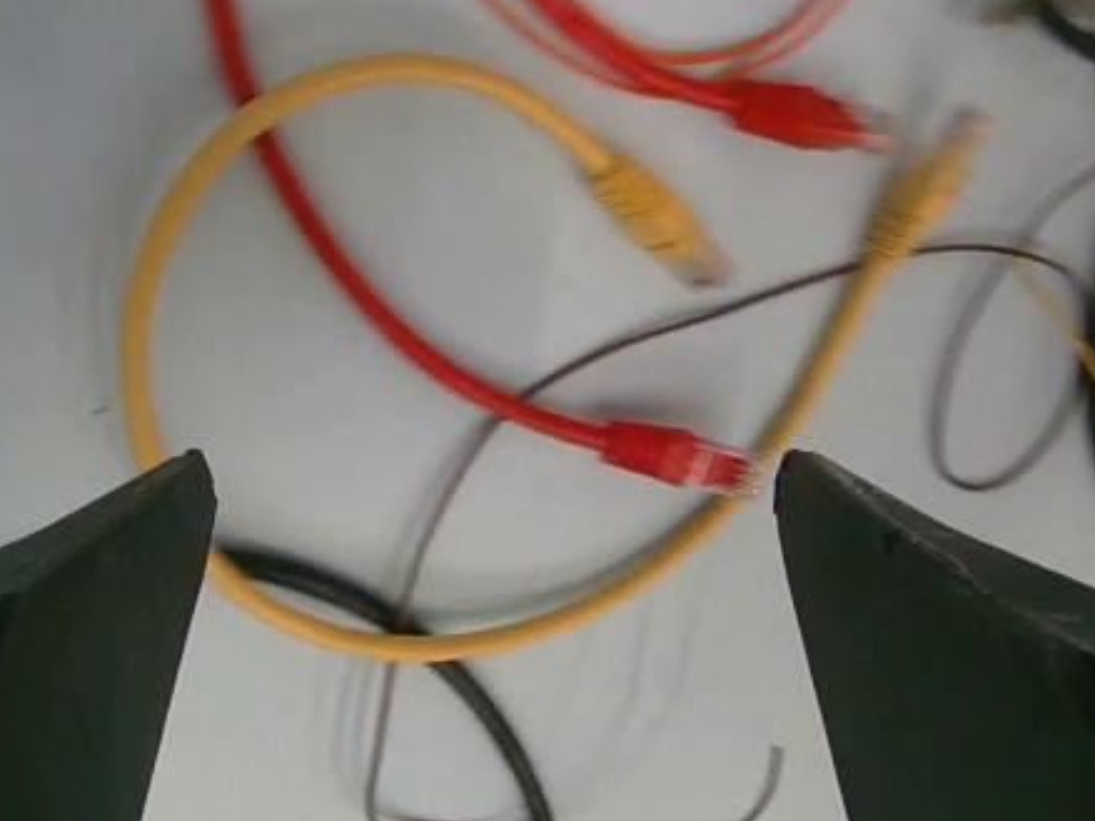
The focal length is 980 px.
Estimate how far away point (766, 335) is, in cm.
25.7
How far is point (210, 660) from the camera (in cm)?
22.2
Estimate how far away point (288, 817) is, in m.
0.244
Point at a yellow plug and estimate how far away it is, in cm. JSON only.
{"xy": [639, 203], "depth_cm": 21.9}
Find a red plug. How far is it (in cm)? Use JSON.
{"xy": [674, 455], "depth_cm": 23.8}
